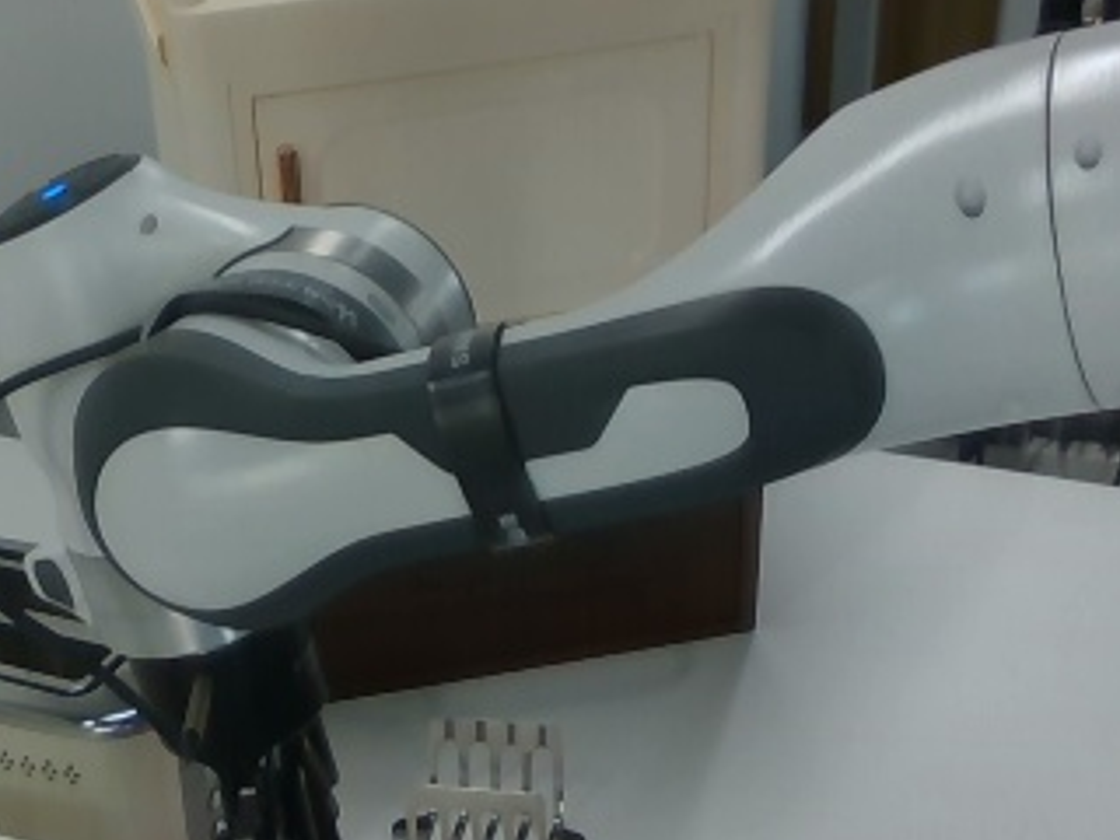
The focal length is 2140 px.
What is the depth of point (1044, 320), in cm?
59.4
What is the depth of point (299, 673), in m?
0.84
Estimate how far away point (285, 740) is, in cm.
84.8
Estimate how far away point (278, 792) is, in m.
0.86
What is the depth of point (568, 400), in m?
0.62
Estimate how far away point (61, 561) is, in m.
0.84
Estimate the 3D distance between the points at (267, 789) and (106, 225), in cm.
23.7
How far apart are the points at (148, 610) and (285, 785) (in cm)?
10.8
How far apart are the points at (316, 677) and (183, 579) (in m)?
0.19
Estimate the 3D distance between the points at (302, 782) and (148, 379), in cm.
25.5
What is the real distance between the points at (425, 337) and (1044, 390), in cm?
20.7
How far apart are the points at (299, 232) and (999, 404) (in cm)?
24.5
